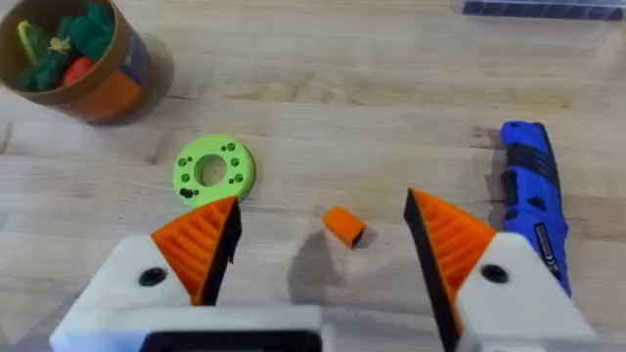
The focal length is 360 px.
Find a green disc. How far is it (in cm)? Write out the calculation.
Position in the image: (213, 147)
Edge pixels: (172, 176), (253, 161)
Size in pixels = √((253 − 172)² + (176 − 161)²) = 82 px
Real size ≈ 9.3 cm
Depth = focal length × real size ÷ size in pixels = 360 × 9.3 ÷ 82 = 40.8 cm
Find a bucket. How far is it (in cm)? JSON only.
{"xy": [105, 97], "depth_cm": 39.2}
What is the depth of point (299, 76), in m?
0.447
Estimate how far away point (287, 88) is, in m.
0.443
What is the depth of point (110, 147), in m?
0.441
